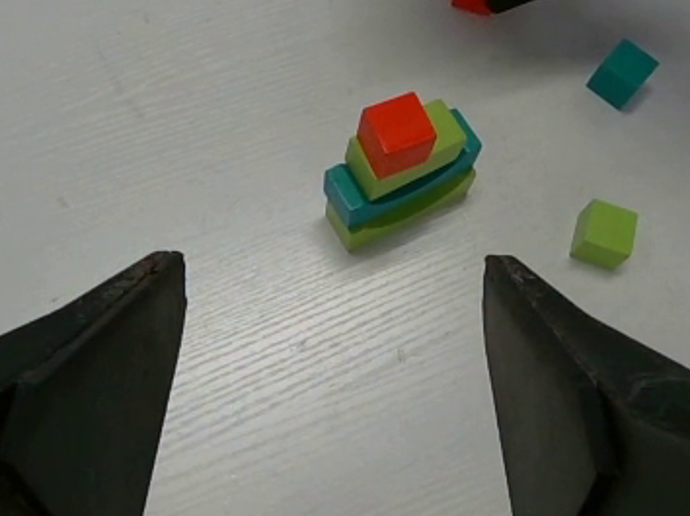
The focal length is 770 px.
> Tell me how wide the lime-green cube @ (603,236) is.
Approximately 1.1 inches.
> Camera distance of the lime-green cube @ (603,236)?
Approximately 15.4 inches.
